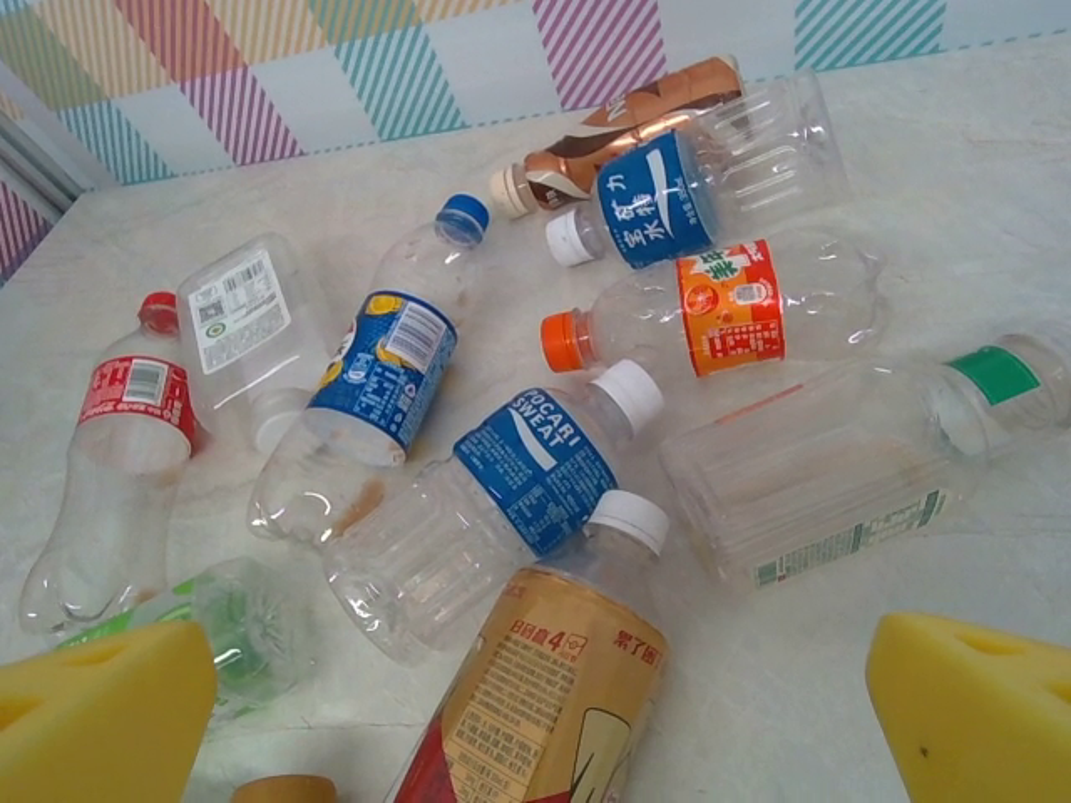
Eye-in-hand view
In standard pixel coordinates, does the red cap at (559, 338) have a larger x-coordinate than the blue-capped bottle at (358, 425)?
yes
Looking from the camera, where would a wedge on the red cap at (559, 338) stop it from drifting sideways into the blue-capped bottle at (358, 425), right or left?
left
If a horizontal line swept up the image from its bottom edge, which would it touch first, the red cap at (559, 338) or the white cap at (623, 511)?
the white cap
